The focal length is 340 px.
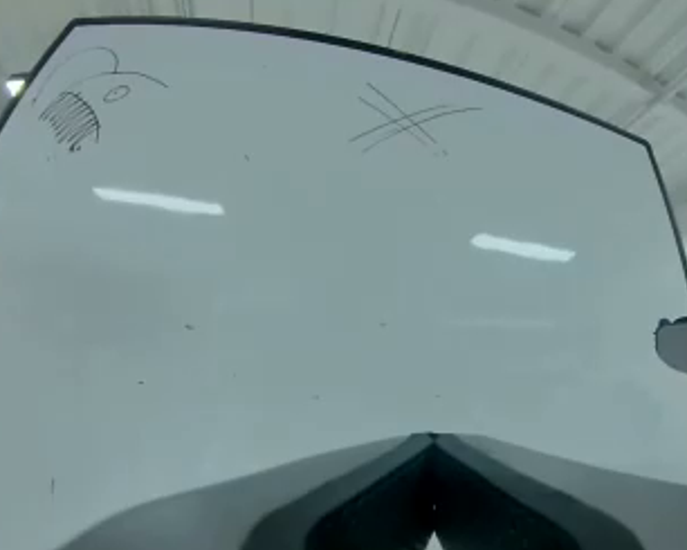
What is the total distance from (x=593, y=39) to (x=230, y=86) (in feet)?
7.370

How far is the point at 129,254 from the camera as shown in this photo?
358mm

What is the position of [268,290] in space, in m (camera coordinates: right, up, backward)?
(-0.079, -0.016, -0.361)

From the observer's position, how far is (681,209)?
8.194 ft

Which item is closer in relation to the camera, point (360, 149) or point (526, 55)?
point (360, 149)

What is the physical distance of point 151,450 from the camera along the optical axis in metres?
0.298

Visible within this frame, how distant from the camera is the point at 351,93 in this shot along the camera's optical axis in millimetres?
469

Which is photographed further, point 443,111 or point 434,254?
point 443,111

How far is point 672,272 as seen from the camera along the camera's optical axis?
437 millimetres

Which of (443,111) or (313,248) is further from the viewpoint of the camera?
(443,111)

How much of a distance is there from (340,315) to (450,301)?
0.419ft

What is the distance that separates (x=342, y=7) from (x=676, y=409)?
217.0 centimetres

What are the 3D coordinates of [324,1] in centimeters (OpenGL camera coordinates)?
(-17.8, 145.8, -156.8)

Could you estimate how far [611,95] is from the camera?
1771 millimetres

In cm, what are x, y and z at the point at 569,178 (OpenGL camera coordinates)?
(37.1, 16.8, -47.3)

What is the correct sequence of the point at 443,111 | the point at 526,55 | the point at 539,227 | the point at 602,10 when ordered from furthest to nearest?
the point at 526,55
the point at 602,10
the point at 443,111
the point at 539,227

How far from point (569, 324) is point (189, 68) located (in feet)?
2.125

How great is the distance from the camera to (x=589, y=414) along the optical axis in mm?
341

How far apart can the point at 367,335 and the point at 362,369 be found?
3.5 centimetres

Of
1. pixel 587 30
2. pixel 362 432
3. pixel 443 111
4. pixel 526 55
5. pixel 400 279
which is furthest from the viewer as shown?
pixel 526 55

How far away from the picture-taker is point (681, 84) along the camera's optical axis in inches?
55.30

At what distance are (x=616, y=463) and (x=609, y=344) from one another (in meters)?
0.170

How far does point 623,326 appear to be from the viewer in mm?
389
